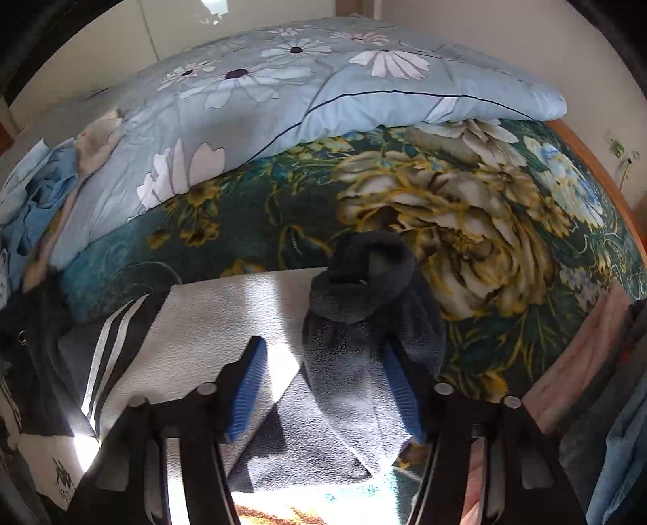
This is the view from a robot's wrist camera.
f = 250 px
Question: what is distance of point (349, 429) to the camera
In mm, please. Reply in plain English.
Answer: That's 119 millimeters.

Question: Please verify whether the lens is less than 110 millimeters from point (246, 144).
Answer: No.

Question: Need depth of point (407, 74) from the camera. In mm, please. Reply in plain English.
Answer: Close to 259 millimeters.

